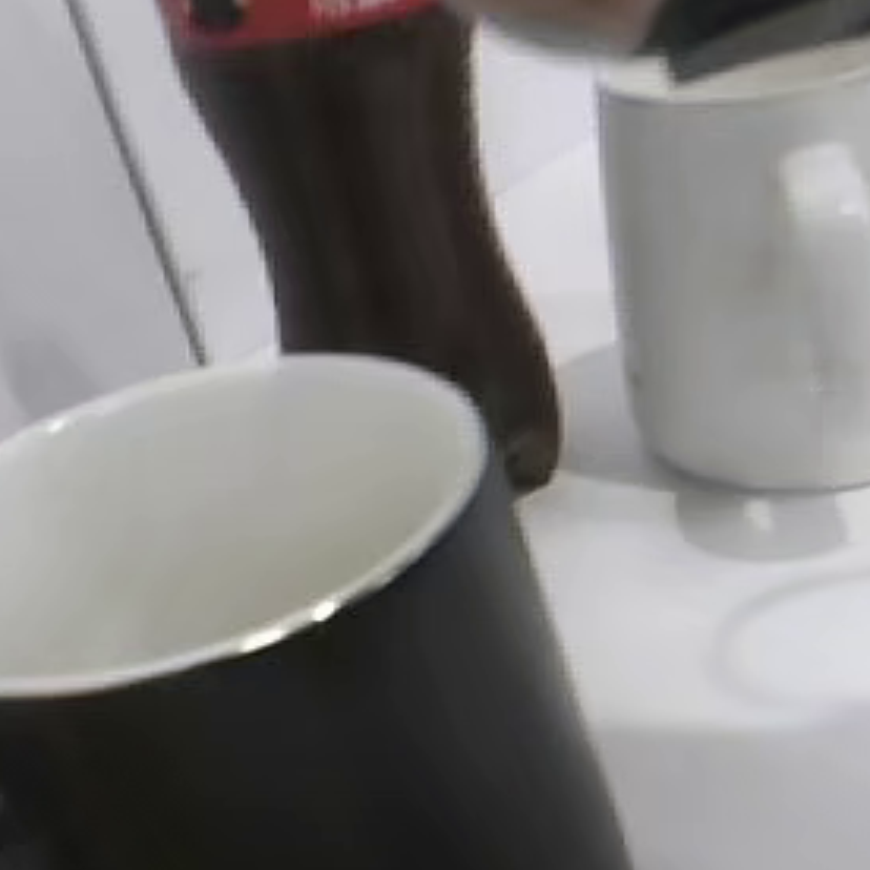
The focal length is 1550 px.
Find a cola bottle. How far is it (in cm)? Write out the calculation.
Position in the image: (360, 159)
Endpoints: (258, 239), (480, 168)
Span in pixels = √((480 − 258)² + (239 − 168)²) = 233 px
Real span ≈ 4.9 cm
Distance from the camera = focal length × real span / span in pixels = 1550 × 4.9 / 233 = 32.6 cm
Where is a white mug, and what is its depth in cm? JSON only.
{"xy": [814, 253], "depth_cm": 29.3}
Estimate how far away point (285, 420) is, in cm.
22.7
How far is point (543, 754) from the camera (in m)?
0.202
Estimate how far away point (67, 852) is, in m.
0.174
